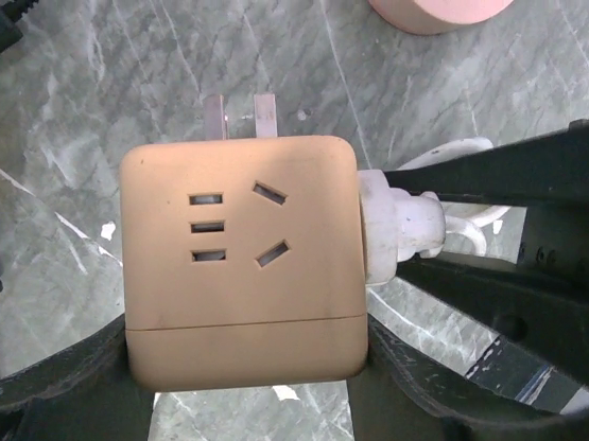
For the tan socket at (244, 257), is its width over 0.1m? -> no
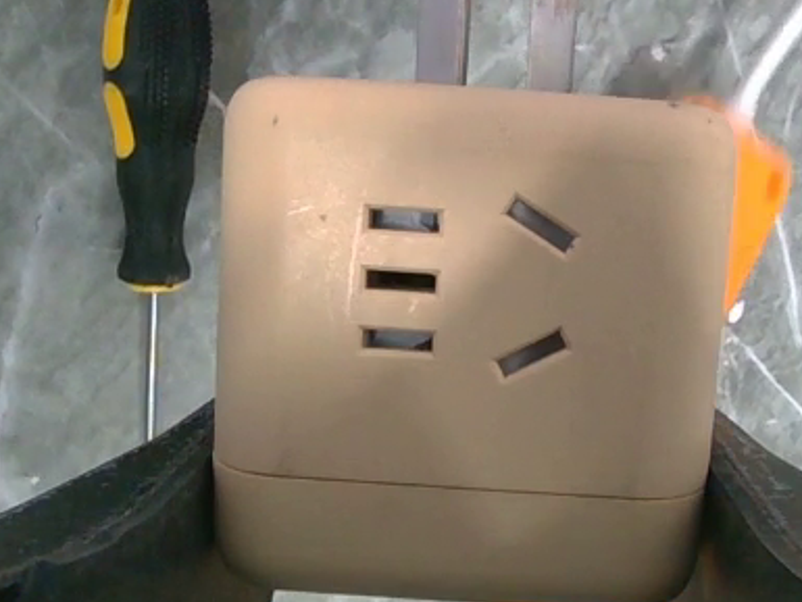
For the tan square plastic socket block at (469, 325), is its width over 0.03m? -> yes
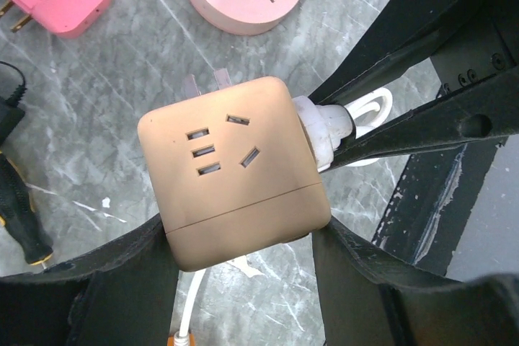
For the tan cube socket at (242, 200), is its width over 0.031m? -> yes
